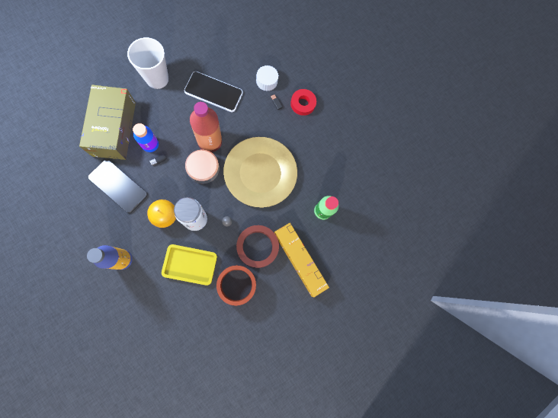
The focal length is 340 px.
What's the camera depth reading for the cap @ (267, 78)? (Unit: mm) Roughly is fine. Digits only.
943

What's the camera depth reading for the cup @ (149, 58)? (Unit: mm) Roughly is fine. Digits only.
905

What's the camera depth reading for the bottle @ (206, 127)? (Unit: mm) Roughly is fine. Digits only.
782

What's the camera depth reading for the surface at (401, 256)? (Unit: mm) Roughly is fine. Digits only.
905

What's the camera depth reading for the surface at (136, 353)? (Unit: mm) Roughly is fine. Digits only.
797

What's the camera depth reading for the surface at (19, 311)? (Unit: mm) Roughly is fine. Digits only.
792

Camera-to-surface at (110, 400) range? (Unit: mm) Roughly is fine. Digits only.
771

Camera distance of the surface at (283, 102)? (Unit: mm) Roughly is fine. Digits only.
965

